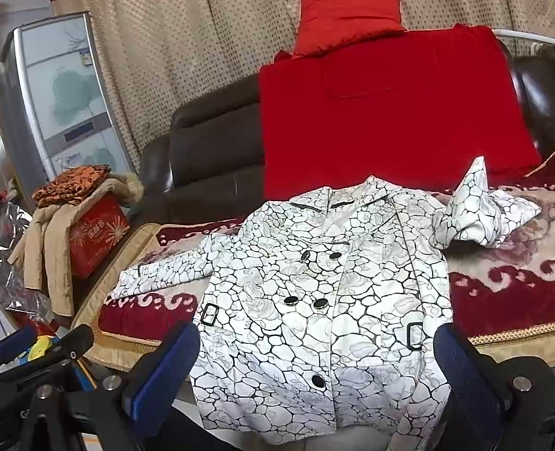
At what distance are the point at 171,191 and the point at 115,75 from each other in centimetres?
79.3

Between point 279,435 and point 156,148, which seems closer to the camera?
point 279,435

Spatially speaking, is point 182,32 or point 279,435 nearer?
point 279,435

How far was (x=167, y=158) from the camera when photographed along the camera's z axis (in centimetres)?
115.7

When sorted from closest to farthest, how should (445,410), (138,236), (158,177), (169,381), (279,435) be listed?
(169,381)
(445,410)
(279,435)
(138,236)
(158,177)

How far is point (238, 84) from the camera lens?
0.975m

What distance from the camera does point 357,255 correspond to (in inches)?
18.63

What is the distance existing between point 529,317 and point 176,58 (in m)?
1.479

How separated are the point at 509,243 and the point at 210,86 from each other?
4.031 feet

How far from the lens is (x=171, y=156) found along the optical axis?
1109mm

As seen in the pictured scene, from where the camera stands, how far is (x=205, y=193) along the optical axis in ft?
3.208

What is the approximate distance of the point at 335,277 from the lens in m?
0.449

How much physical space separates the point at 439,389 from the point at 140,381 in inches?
13.91

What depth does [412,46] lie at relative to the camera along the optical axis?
688mm

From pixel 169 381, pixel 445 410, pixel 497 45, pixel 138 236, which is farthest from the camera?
pixel 138 236

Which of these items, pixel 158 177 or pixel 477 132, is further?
pixel 158 177

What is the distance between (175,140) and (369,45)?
0.824 meters

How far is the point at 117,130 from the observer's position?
49.64 inches

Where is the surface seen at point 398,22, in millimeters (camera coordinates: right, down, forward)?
(423, -781, 788)

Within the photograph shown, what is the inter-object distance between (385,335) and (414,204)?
264 millimetres

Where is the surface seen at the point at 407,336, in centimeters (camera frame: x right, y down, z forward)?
(17.4, 15.1, 33.3)

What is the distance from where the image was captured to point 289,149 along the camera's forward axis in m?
0.848

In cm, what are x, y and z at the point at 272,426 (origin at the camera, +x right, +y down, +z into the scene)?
(-2.1, 36.0, 41.7)
